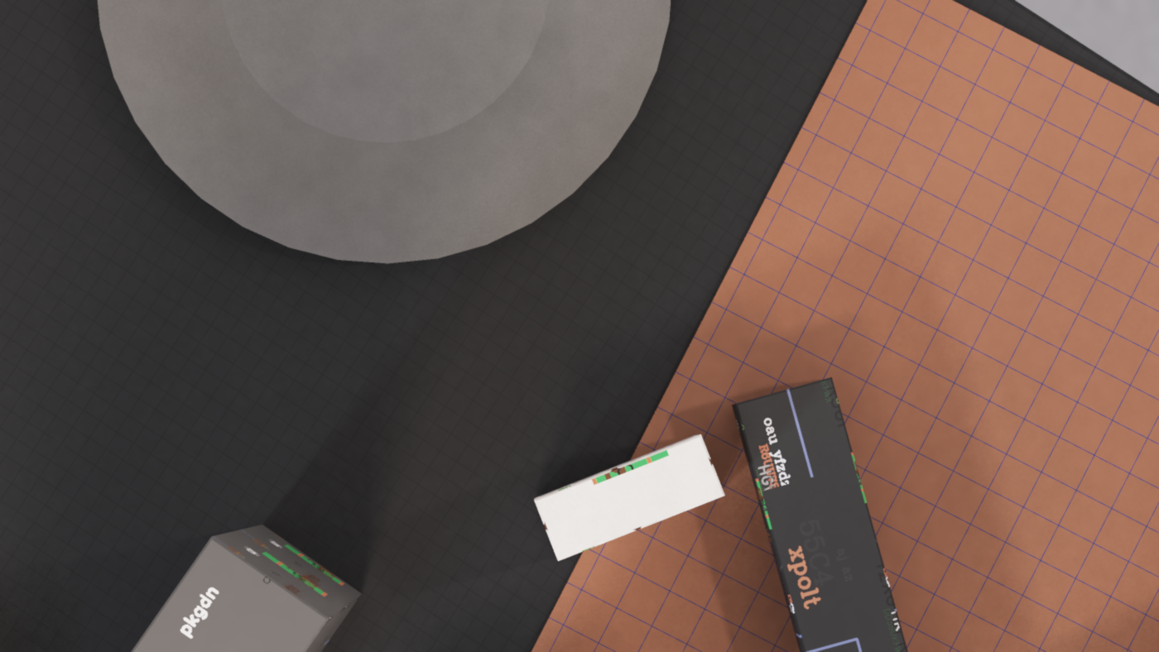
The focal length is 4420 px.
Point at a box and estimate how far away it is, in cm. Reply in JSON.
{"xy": [629, 496], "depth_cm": 180.9}
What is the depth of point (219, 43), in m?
1.88
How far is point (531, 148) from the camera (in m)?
1.88
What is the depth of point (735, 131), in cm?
189.0
